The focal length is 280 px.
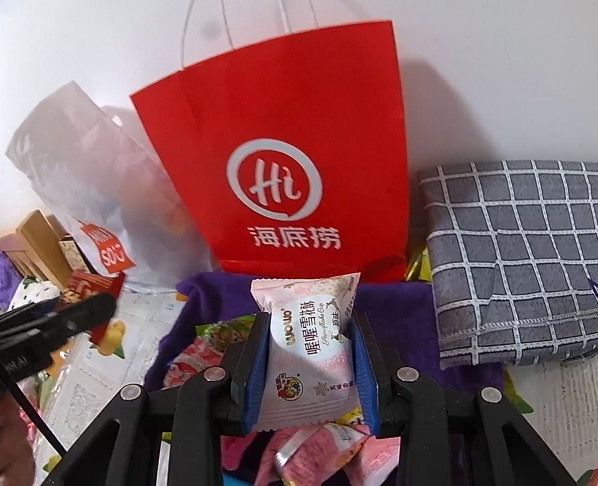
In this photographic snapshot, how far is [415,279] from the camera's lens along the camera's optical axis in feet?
0.936

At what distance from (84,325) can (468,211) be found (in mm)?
358

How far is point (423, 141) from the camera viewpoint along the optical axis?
304 millimetres

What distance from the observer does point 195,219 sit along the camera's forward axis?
0.302 meters

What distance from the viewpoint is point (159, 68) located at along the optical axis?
0.306m

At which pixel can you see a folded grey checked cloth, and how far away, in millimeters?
(535,257), 217 millimeters

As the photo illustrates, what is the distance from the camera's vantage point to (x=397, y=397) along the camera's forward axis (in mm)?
70

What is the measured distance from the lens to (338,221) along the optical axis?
0.827ft

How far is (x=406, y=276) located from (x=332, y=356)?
21.6 cm

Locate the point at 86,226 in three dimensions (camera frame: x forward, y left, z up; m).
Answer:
(0.314, 0.298, 0.024)

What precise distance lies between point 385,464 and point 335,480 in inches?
2.11

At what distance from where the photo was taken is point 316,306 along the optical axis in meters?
0.110

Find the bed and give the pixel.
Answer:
(581, 417)

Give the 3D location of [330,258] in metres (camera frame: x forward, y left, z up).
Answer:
(0.289, -0.032, -0.016)

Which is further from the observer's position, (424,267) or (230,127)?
(424,267)

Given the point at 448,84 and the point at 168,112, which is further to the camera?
the point at 448,84

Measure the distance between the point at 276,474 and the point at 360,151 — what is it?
24.9 cm

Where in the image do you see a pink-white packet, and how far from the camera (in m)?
[310,349], 0.100 m

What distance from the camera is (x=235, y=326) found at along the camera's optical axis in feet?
0.892
